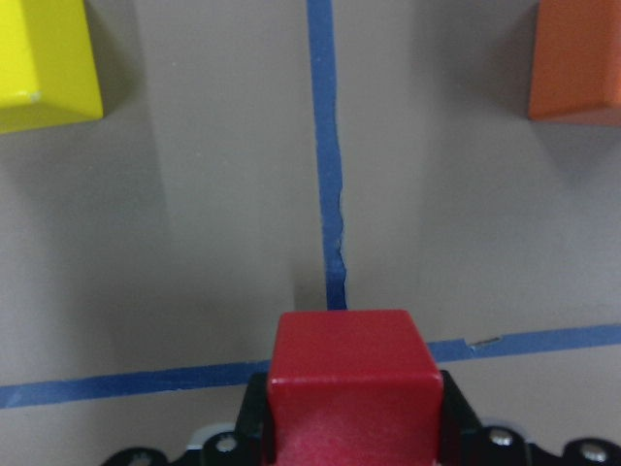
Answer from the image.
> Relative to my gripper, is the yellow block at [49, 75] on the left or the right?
To bring the tool in line with the yellow block at [49, 75], nudge it left.
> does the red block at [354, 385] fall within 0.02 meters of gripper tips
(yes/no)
no
